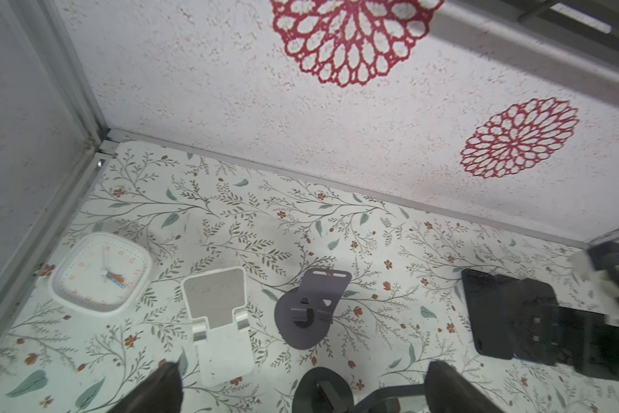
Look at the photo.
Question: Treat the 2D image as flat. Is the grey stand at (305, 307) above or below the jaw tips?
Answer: The grey stand at (305, 307) appears above the jaw tips in the 2D image.

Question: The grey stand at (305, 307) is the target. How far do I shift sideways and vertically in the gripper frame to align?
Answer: It's 9 millimeters to the left and 145 millimeters down in the gripper's frame.

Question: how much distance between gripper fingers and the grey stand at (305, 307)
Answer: Distance is 239 millimeters.

